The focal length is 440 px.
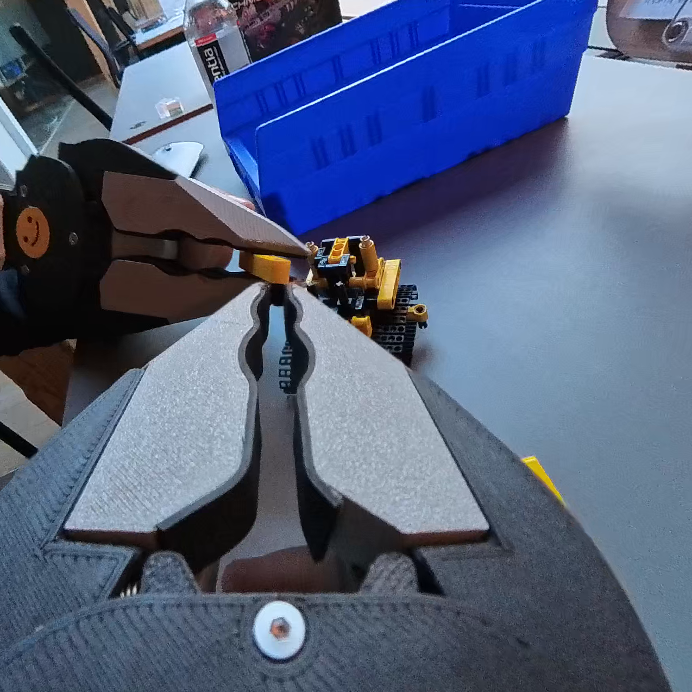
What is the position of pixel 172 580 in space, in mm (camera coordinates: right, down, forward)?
(-23, 31, 55)

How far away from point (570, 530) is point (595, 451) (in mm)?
154

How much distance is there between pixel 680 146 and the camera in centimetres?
34.8

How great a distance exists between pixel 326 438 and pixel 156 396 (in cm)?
3.5

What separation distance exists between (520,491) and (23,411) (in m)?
1.883

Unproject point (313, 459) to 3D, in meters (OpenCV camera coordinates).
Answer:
(-0.007, 0.019, 0.076)

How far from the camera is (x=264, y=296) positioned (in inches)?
4.88

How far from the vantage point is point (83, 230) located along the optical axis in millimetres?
186

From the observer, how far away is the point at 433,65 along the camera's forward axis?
32.8cm

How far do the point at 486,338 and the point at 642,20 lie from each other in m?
0.256

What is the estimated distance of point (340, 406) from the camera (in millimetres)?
88

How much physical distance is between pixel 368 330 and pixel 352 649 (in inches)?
7.16

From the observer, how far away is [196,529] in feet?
0.212

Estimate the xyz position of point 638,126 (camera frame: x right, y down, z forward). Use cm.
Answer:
(22.2, -17.3, 38.0)

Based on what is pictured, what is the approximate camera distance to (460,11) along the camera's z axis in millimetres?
482

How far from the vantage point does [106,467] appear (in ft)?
0.225

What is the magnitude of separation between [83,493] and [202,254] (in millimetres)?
165

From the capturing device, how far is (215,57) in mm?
522
